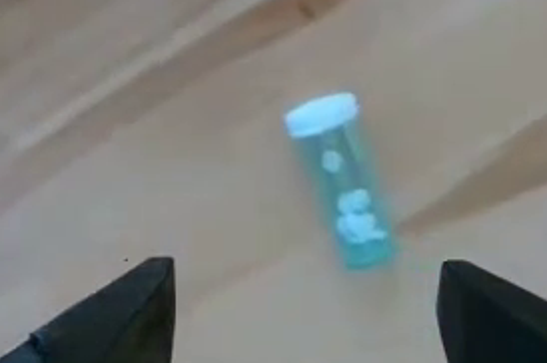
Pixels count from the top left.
length the teal medicine bottle please
Answer in meters.
~0.069 meters

Let's figure out how wide the teal medicine bottle is. Answer in meters.
~0.023 meters

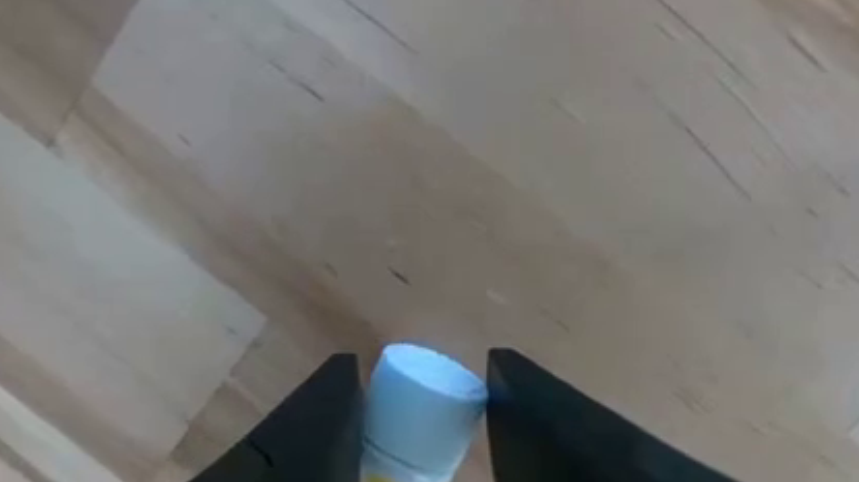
Let's figure out how wide the white cap is. Answer in meters.
~0.017 meters

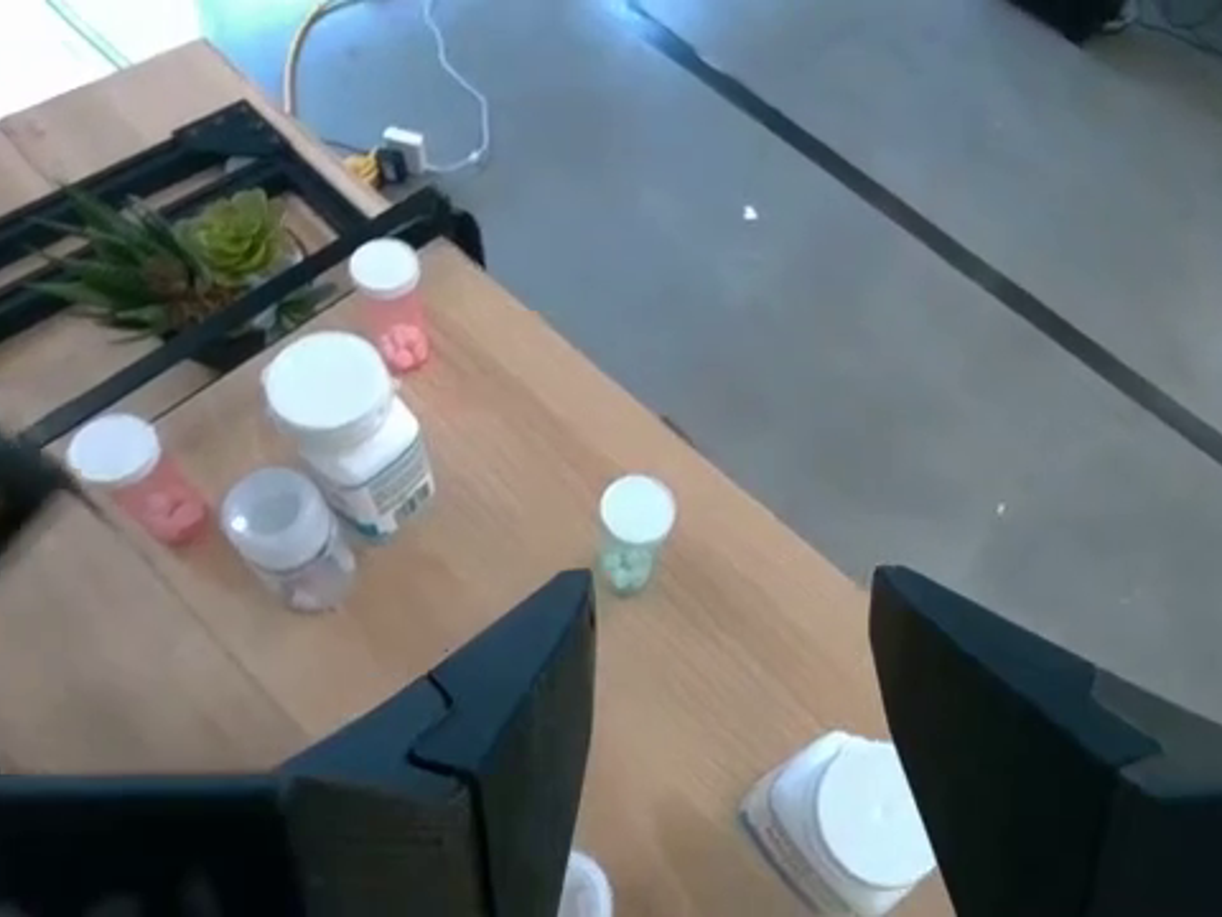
Let's figure out how wide the pink vial at (118, 459) is. Answer in meters.
~0.025 meters

